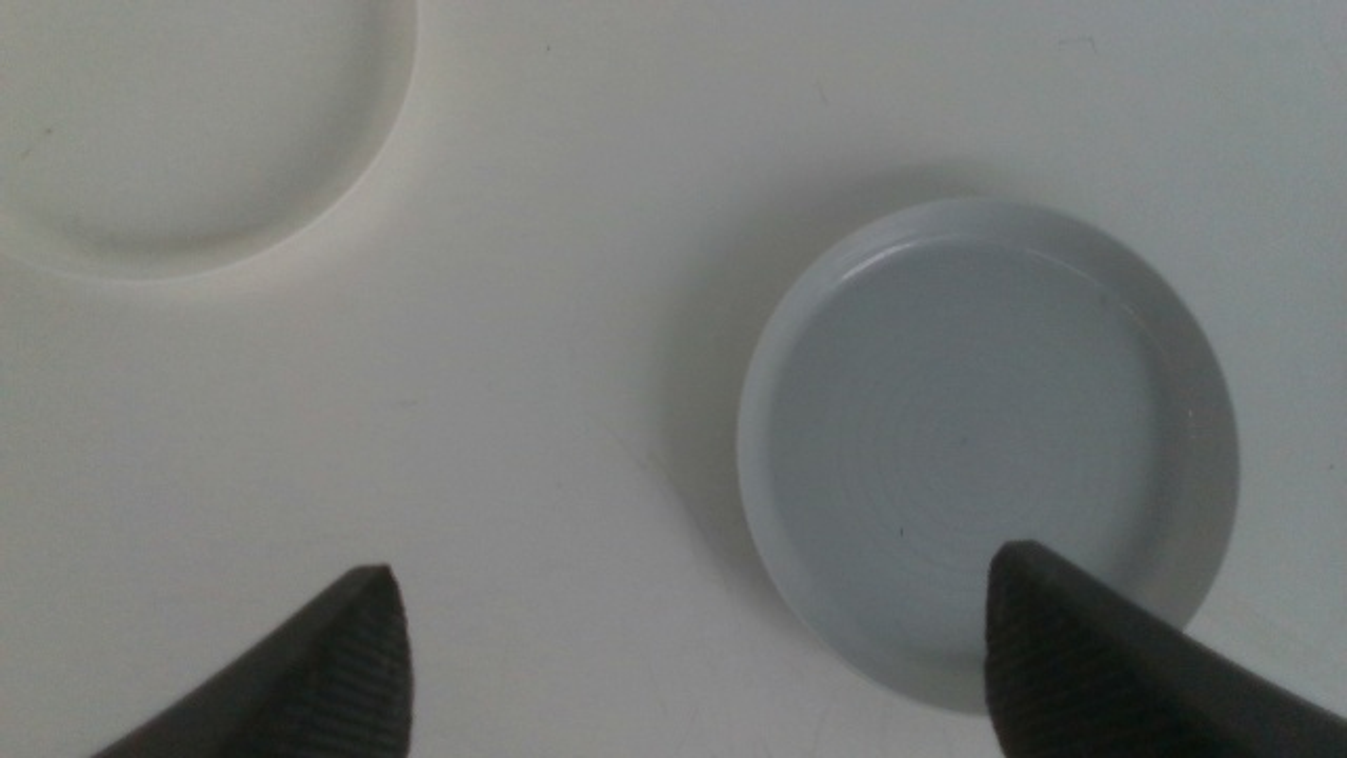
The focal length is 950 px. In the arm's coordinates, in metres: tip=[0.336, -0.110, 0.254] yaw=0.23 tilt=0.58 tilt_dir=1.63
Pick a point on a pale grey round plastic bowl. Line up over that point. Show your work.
Pale grey round plastic bowl: pixel (983, 407)
Spot straight below the gripper: (631, 583)
Offset right in the picture ≈ 0.130 m
Offset up in the picture ≈ 0.057 m
Picture right, in the arm's axes = (cos(yaw), sin(yaw)) = (cos(0.23), sin(0.23)) = (0.974, 0.228)
Picture up, in the arm's axes = (-sin(yaw), cos(yaw)) = (-0.228, 0.974)
Move = offset right · picture right + offset up · picture up = 0.130 · (0.974, 0.228) + 0.057 · (-0.228, 0.974) = (0.114, 0.085) m
Goal = tip + move = (0.336, -0.110) + (0.114, 0.085) = (0.450, -0.025) m
Distance to move = √(0.114² + 0.085²) = 0.142 m
Already lined up (within 0.02 m)? 0.142 ≥ 0.02, so no
